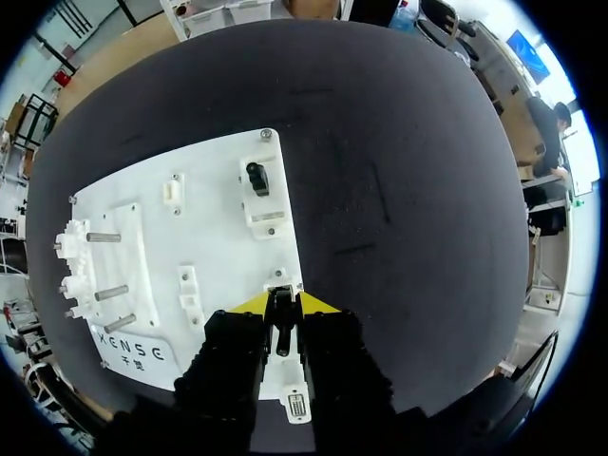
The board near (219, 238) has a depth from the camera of fifteen centimetres.
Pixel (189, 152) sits sixteen centimetres from the camera.
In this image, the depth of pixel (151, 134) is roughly seventeen centimetres.
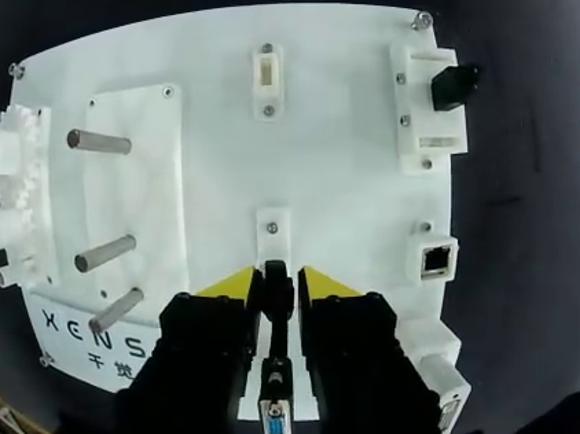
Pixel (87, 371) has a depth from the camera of sixteen centimetres.
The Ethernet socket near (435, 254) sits thirteen centimetres from the camera.
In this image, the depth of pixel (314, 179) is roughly fourteen centimetres.
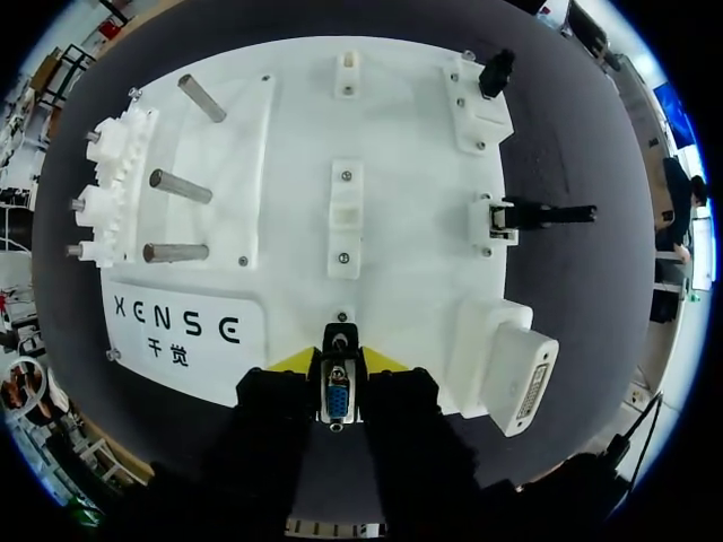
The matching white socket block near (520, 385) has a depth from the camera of seven centimetres.
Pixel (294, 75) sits eleven centimetres from the camera.
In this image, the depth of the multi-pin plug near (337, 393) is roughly eight centimetres.
